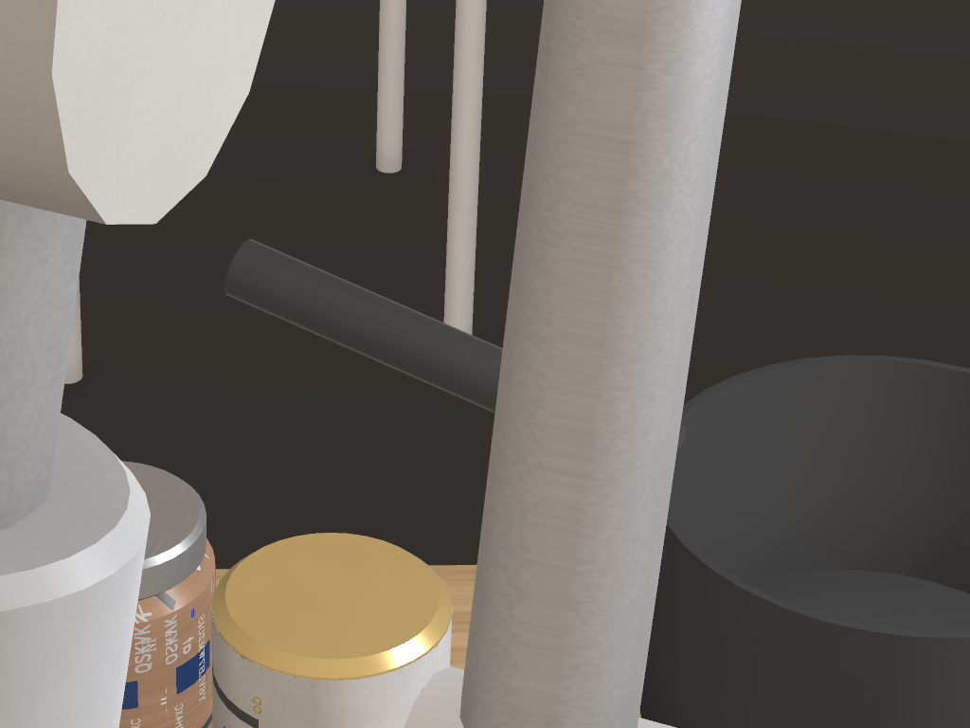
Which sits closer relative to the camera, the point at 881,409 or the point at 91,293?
the point at 881,409

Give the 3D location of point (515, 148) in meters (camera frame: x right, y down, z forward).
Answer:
(0.034, -0.238, 3.323)

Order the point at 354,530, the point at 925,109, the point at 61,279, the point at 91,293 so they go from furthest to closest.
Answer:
the point at 925,109, the point at 91,293, the point at 354,530, the point at 61,279

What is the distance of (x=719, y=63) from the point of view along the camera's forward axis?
27.48 inches

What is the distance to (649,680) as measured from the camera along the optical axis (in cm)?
103.9

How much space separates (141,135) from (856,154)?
3040 millimetres

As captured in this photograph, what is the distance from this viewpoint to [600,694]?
750mm

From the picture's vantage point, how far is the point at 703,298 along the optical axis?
3060mm

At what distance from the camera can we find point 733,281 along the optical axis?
10.143ft

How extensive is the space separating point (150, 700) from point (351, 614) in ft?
0.257

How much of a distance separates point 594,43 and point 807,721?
1.152 ft

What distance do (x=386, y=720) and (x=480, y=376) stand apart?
178 millimetres

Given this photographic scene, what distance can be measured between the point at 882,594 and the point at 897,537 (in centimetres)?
2.2

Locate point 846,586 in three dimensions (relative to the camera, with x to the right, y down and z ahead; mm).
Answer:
(135, 83, 1124)

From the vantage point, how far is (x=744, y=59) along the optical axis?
353.9cm

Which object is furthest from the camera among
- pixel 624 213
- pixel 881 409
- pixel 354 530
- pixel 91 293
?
pixel 91 293

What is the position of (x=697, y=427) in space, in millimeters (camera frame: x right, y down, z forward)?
(75, 22, 1064)

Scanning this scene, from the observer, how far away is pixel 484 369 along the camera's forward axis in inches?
41.52

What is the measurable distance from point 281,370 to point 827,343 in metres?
0.543

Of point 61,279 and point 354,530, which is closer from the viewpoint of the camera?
point 61,279

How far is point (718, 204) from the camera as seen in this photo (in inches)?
127.22

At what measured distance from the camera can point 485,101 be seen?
341.7 centimetres

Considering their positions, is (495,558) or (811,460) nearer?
(495,558)
